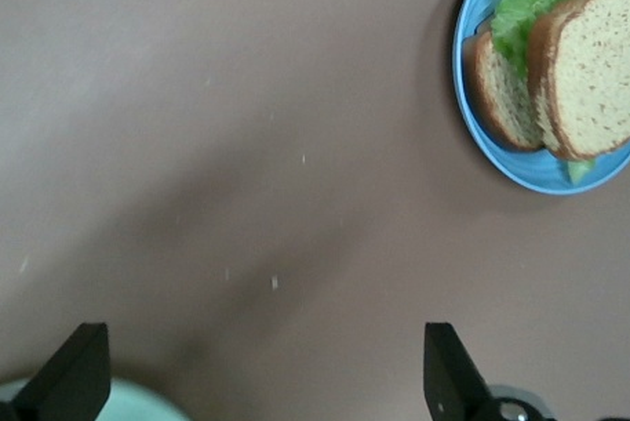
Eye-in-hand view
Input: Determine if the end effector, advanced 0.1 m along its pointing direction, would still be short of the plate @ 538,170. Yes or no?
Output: yes
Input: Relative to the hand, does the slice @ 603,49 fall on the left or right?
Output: right
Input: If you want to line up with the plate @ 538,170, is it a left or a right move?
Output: right
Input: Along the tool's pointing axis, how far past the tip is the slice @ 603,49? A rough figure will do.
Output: approx. 0.19 m
